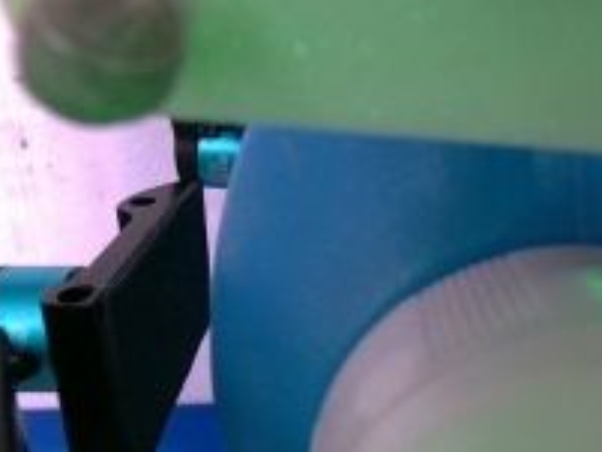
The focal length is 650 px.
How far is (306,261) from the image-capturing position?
0.080m

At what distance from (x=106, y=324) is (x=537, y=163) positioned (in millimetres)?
61

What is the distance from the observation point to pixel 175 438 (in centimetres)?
34.0

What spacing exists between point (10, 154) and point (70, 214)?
0.040 m

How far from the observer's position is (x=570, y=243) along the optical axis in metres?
0.073

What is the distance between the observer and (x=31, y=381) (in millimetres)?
100

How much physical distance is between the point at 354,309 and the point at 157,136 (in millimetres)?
264

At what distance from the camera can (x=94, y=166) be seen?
33.2 cm

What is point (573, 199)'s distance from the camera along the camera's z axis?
7.2 cm

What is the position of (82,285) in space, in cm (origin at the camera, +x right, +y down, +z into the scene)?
(-3.1, 0.9, 9.7)

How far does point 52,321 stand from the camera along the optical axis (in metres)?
0.092

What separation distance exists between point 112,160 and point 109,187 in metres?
0.014

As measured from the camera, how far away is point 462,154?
2.84 inches

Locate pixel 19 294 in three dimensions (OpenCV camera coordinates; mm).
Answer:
(-41, 10, 100)

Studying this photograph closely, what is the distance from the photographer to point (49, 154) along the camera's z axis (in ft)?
1.086

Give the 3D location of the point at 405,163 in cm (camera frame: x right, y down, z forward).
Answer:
(1.2, -0.7, 7.4)

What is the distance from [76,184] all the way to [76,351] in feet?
0.844
